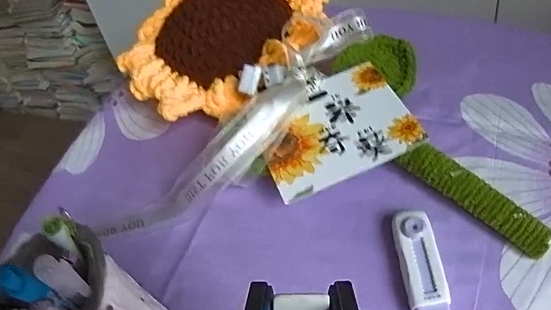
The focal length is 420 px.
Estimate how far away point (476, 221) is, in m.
0.26
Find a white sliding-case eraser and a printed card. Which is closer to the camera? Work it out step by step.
White sliding-case eraser: pixel (413, 237), depth ~ 24.7 cm
Printed card: pixel (353, 124), depth ~ 29.1 cm
Compare the depths: 24.7 < 29.1
Closer: white sliding-case eraser
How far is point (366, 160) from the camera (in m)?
0.27
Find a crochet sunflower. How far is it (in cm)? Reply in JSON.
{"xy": [191, 50], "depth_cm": 33.3}
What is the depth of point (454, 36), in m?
0.39
